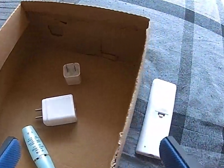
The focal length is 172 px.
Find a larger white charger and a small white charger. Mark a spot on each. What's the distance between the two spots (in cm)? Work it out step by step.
Larger white charger: pixel (59, 110), depth ≈ 25.1 cm
Small white charger: pixel (71, 74), depth ≈ 27.5 cm
Gap across the image ≈ 5.8 cm
Depth gap = 27.5 − 25.1 = 2.4 cm
Total distance = √(gap across the image² + depth gap²) = √(5.8² + 2.4²) = 6.3 cm
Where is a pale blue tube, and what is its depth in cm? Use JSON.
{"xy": [39, 152], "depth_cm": 22.9}
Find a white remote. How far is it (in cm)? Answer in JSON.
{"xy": [155, 118], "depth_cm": 25.2}
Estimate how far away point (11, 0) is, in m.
0.44
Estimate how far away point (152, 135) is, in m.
0.24
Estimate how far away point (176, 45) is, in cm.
32.2
